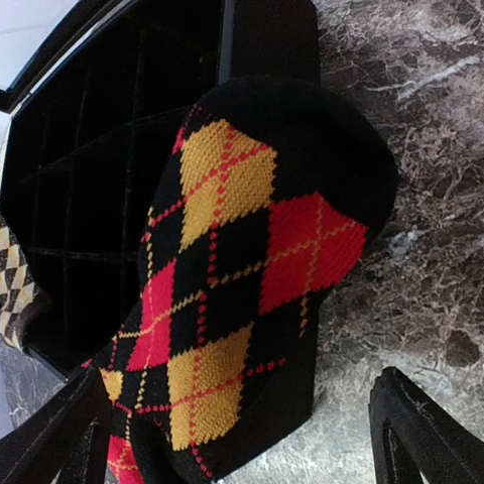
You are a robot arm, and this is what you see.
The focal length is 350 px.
the sock located at (276, 189) alignment move from the tool axis ... 1.1 centimetres right and 5.7 centimetres up.
camera depth of the sock located at (276, 189) ... 10.4 centimetres.
